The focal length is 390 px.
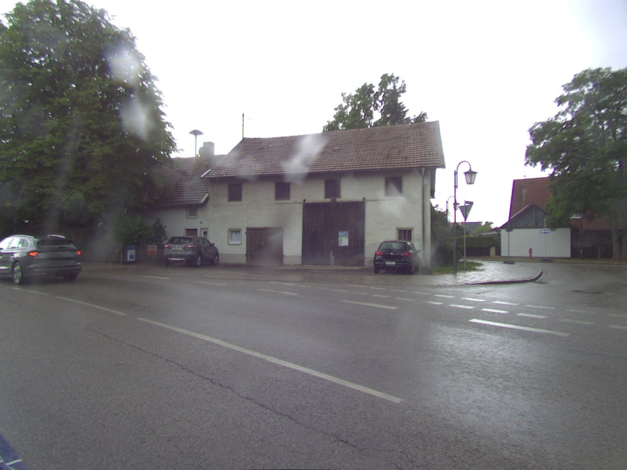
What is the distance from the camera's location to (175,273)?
657 inches

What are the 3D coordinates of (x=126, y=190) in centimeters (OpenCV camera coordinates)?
(-1012, -231, 2059)

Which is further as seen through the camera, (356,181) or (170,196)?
(170,196)

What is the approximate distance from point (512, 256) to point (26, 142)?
131 feet

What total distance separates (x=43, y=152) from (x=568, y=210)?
36.6 m

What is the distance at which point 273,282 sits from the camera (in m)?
13.0

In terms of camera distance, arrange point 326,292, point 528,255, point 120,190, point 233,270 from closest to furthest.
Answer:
point 326,292 < point 233,270 < point 120,190 < point 528,255

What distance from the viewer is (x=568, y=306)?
27.9ft

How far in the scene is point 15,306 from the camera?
27.9ft

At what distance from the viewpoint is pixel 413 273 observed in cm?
1680

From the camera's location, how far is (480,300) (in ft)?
31.0

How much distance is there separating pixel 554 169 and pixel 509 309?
30.4 m

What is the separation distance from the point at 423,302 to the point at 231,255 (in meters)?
16.8

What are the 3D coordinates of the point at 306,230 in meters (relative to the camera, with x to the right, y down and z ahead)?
(-0.43, -0.25, 22.70)

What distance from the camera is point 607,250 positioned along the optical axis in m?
35.3

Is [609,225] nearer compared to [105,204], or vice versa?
[105,204]

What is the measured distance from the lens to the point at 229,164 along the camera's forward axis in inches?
995

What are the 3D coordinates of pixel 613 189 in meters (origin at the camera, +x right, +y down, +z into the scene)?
(21.34, -3.15, 29.14)

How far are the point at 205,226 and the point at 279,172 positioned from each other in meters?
6.08

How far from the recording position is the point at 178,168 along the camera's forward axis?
82.9 ft

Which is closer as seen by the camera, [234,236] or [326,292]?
[326,292]

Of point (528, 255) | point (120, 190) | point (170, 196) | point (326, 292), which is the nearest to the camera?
point (326, 292)

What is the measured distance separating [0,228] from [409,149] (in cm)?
2551
